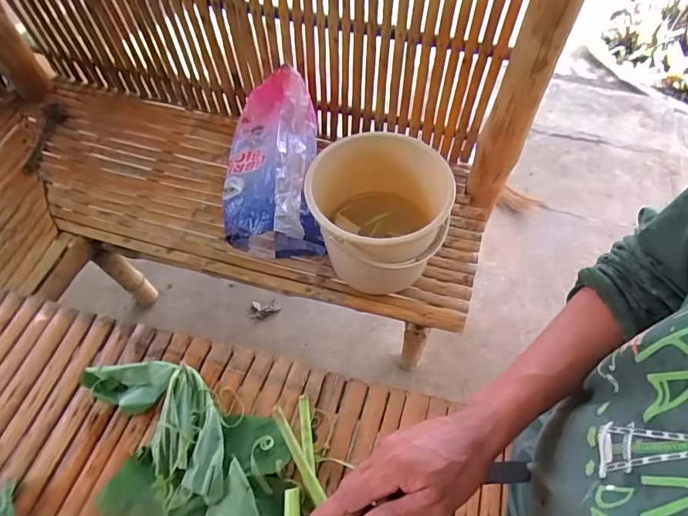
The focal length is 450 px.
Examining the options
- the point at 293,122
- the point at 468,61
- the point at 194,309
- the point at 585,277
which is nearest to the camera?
the point at 585,277

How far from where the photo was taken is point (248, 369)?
683mm

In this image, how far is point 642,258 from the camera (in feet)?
1.264

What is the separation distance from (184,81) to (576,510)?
146.0 cm

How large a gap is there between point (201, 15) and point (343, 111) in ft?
1.417

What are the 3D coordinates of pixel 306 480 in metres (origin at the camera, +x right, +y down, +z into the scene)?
(-0.045, 0.279, 0.578)

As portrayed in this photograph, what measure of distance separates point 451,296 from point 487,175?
1.175 feet

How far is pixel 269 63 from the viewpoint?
126.8 cm

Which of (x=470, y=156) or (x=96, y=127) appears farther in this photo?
(x=96, y=127)

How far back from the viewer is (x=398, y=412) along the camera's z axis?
0.651 metres

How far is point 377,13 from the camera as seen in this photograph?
43.47 inches

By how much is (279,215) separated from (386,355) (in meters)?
0.697

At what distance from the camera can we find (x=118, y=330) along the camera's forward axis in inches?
28.35

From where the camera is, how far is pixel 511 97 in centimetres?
99.4

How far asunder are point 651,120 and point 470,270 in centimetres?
196.5

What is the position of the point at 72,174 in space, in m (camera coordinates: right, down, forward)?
(-0.758, -0.237, 1.369)

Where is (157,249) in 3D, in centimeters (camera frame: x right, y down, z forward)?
(-47.4, -2.3, 122.8)

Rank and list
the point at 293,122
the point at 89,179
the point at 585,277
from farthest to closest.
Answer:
the point at 89,179 → the point at 293,122 → the point at 585,277

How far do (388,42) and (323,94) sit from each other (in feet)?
0.938

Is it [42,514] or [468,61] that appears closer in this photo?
[42,514]

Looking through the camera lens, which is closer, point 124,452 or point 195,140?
point 124,452

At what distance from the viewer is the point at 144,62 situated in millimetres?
1405

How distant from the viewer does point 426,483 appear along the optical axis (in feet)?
1.157
